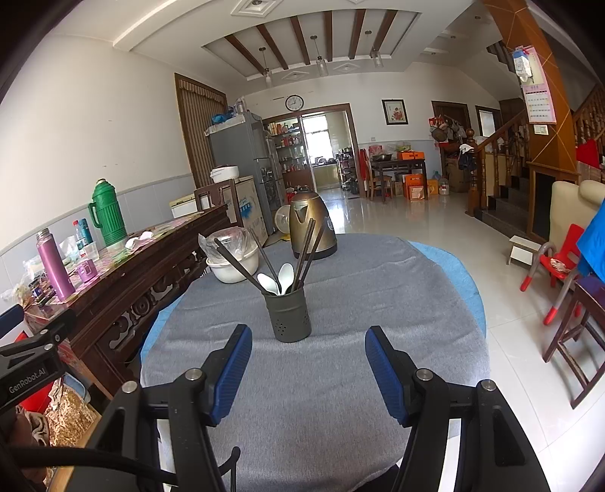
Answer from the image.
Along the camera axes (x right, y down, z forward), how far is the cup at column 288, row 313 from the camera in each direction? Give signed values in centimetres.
(-3.0, 8.4, 40.3)
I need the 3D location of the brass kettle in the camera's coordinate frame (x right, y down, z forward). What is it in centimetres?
(0.6, -18.4, 69.9)
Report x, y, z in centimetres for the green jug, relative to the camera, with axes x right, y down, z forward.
(-85.5, -19.9, 71.9)
